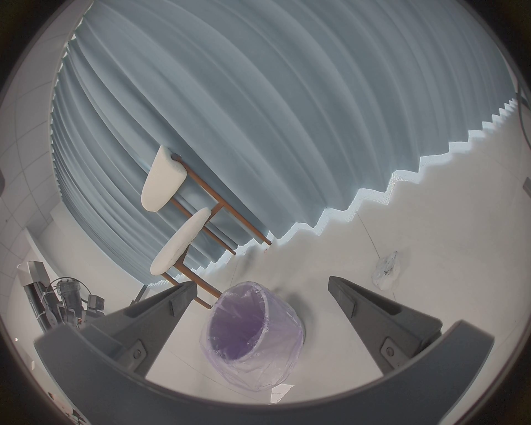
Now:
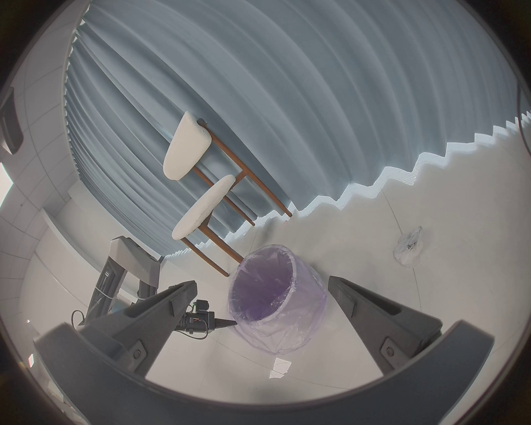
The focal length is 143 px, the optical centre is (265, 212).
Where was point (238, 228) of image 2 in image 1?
[219, 257]
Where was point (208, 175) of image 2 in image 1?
[186, 206]
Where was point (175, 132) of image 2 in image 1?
[152, 165]
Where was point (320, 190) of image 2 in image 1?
[297, 217]
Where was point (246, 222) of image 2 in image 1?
[226, 251]
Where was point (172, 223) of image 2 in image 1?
[153, 253]
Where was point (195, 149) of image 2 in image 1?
[171, 183]
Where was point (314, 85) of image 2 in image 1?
[283, 117]
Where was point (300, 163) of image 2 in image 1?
[275, 193]
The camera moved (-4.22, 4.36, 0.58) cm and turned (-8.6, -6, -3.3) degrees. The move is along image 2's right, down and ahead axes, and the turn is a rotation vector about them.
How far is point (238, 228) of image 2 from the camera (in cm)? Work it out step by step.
Match in image 1: (219, 257)
Lens distortion: small
Corrected for the turn = (219, 257) rotated by (8.6, 6, 3.3) degrees = (235, 231)
Disparity in x = 235 - 238 = -3 px, too small to triangulate
Estimated depth ~ 115.4 cm
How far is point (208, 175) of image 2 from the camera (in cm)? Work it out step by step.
Match in image 1: (186, 206)
Lens distortion: too large to triangulate
Estimated depth ~ 86.5 cm
